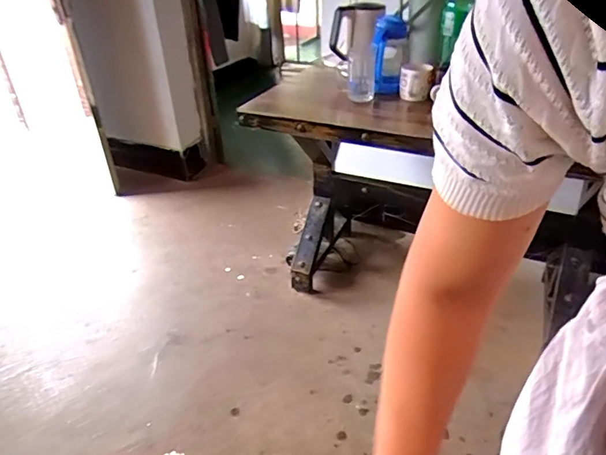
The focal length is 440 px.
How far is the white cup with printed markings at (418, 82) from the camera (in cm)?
130.5
